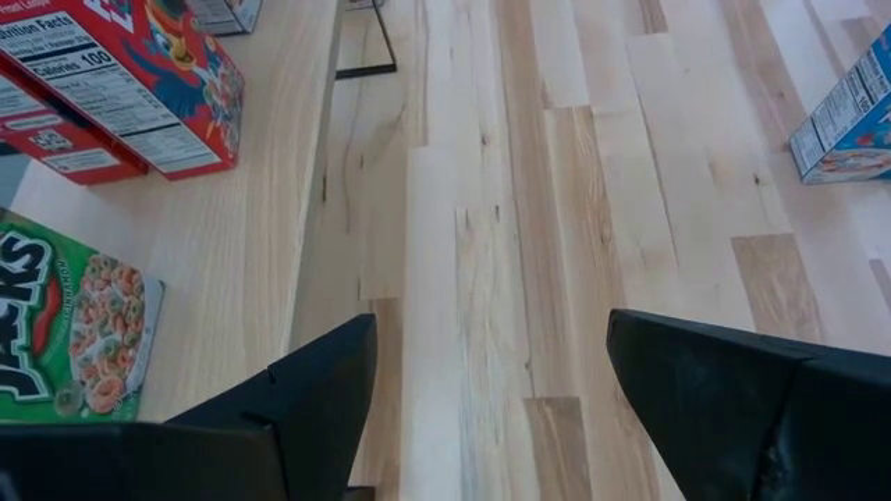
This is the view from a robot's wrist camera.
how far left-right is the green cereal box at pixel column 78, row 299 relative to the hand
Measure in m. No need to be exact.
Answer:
left: 0.16 metres
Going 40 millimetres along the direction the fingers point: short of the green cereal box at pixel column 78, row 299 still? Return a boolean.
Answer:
true
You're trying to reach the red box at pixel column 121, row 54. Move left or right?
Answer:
left
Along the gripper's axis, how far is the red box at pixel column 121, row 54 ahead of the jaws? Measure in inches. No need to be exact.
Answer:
~4 inches
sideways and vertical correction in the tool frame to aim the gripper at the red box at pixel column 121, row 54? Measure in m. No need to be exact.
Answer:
left: 0.15 metres, up: 0.07 metres
